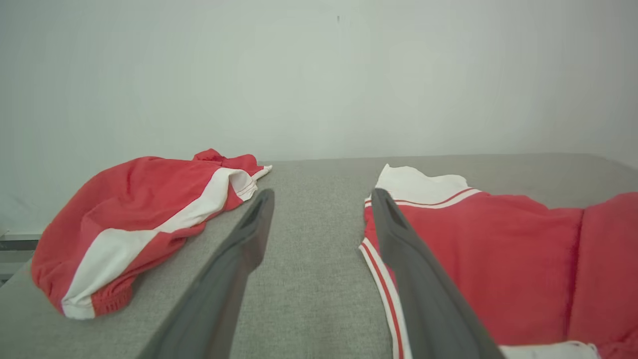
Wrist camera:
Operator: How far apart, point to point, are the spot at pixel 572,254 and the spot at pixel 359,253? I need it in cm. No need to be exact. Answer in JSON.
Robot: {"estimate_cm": 21}
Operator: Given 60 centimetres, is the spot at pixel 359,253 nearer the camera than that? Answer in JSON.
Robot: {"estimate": true}
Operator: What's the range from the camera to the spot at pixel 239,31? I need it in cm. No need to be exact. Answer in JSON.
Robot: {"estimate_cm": 49}
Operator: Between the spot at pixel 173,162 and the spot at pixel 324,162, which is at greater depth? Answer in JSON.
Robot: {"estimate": "spot at pixel 324,162"}
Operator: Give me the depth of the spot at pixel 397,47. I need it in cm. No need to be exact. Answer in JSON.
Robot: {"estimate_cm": 53}
